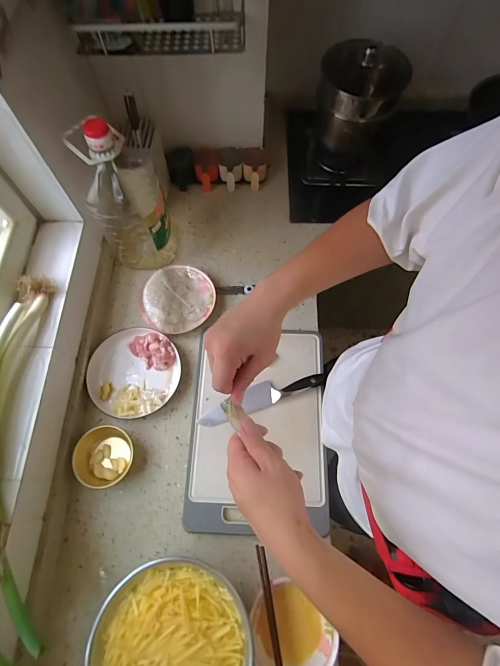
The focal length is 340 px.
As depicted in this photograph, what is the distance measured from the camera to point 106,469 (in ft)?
2.29

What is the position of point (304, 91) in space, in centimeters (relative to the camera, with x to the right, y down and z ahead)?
(17.5, -77.8, 109.3)

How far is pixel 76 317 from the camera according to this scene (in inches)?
29.32

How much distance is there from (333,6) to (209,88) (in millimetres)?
435

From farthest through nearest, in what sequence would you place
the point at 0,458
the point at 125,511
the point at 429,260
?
the point at 125,511 → the point at 0,458 → the point at 429,260

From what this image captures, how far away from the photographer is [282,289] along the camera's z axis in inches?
15.15

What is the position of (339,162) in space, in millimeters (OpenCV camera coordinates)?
(246, -471, 939)

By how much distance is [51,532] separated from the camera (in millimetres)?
636

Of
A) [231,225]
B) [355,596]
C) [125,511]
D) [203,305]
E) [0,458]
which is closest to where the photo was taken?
[355,596]

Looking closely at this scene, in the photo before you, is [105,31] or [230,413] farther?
[105,31]

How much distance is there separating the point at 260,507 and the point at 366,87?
3.403 ft

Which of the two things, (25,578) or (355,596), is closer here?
(355,596)

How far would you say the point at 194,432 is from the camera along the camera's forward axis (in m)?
0.73

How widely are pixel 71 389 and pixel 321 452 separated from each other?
1.757ft

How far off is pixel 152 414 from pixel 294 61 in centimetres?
121.4

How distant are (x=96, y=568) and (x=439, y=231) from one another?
2.596 ft

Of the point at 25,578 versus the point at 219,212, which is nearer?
the point at 25,578

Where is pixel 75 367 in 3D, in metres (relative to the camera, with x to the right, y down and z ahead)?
(-0.372, 0.075, 0.726)

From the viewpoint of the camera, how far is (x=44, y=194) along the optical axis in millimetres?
681

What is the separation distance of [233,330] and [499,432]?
0.24 meters

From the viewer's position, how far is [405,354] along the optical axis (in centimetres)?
35.5

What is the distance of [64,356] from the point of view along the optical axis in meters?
0.70

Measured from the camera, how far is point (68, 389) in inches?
27.37
